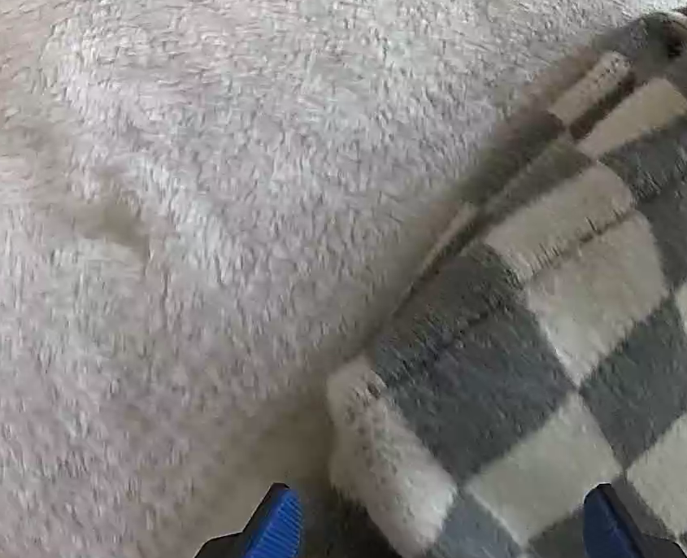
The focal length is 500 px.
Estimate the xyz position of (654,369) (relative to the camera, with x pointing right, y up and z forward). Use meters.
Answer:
(0.121, -0.032, 0.164)

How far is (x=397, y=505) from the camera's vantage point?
0.150m

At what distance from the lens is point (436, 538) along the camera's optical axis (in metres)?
0.150

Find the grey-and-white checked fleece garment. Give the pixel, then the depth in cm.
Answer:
(602,345), 16.3 cm

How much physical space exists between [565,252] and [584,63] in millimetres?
110

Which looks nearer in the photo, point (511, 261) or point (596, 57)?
point (511, 261)

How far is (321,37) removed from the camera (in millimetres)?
169

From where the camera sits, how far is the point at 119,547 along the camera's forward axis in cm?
14.9

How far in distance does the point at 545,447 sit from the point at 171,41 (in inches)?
7.83

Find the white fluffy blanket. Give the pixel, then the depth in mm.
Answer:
(155, 125), 156 mm

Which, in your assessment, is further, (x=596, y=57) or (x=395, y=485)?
(x=596, y=57)

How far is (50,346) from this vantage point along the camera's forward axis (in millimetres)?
144

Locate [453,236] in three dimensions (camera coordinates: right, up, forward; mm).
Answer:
(42, 17, 192)

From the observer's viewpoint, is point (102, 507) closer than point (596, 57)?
Yes

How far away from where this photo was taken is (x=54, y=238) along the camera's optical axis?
0.477ft

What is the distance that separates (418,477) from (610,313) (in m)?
0.092

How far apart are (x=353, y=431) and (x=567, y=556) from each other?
10.9cm

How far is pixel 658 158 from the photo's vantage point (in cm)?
15.8

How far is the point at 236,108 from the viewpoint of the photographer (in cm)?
16.4
